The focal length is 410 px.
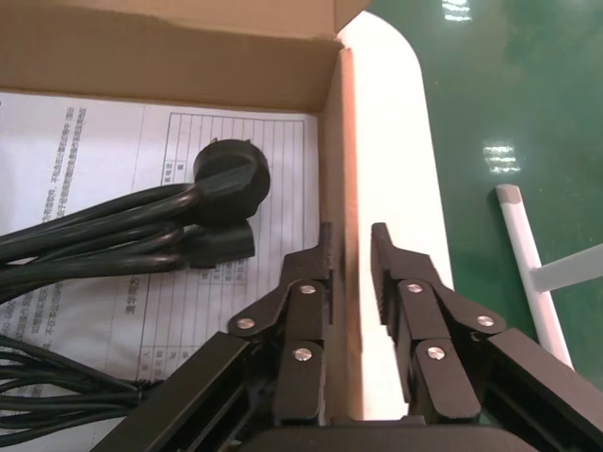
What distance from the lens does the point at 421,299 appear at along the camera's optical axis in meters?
0.10

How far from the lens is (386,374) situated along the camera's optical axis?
7.69 inches

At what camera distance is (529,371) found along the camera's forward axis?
0.251 ft

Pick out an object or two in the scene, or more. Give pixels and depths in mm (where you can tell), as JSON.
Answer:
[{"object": "sheet", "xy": [71, 140], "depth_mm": 212}, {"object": "cables", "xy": [71, 245]}]

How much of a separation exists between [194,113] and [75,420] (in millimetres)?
152

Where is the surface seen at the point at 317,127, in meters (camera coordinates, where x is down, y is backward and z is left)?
(-0.053, -0.221, -0.009)

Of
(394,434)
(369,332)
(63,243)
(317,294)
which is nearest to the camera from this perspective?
(394,434)

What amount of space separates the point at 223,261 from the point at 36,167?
0.342 feet

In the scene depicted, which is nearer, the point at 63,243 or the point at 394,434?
the point at 394,434

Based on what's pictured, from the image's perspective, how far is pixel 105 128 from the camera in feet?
0.71

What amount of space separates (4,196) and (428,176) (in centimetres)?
21.4

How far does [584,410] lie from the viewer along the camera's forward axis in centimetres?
6.7

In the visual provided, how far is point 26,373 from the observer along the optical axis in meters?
0.17

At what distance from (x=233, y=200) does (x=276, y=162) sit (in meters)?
0.05

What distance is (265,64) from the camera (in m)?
0.20

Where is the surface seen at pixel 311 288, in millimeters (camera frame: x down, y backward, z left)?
(17, -113, -3)

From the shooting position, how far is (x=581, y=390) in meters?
0.07

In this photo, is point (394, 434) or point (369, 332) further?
point (369, 332)
